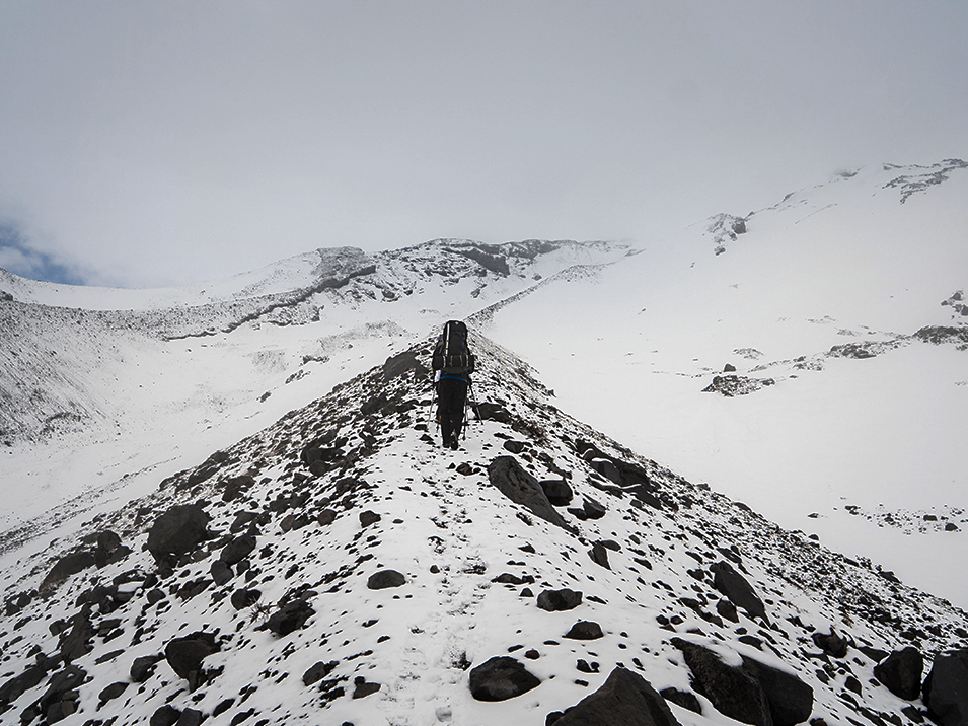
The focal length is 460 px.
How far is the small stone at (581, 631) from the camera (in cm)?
448.4
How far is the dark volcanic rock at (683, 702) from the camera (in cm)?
389.0
